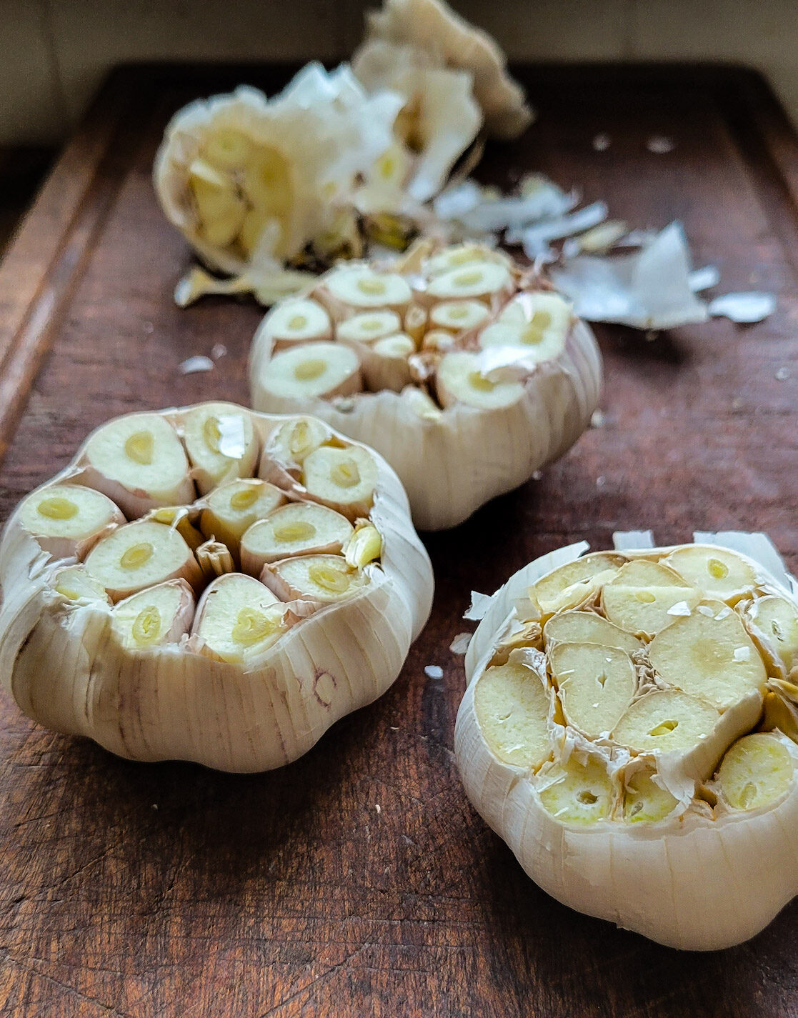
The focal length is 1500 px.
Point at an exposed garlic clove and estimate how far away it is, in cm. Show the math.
Position in the image: (141, 559)
Opposite edges: (86, 564), (192, 554)
Apparent span = √((192 − 86)² + (564 − 554)²) = 106 px
Actual span ≈ 1.5 cm
Distance = focal length × actual span ÷ apparent span = 1500 × 1.5 ÷ 106 = 21.2 cm
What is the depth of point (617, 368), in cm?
28.2
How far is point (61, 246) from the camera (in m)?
0.309
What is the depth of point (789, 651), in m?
0.197
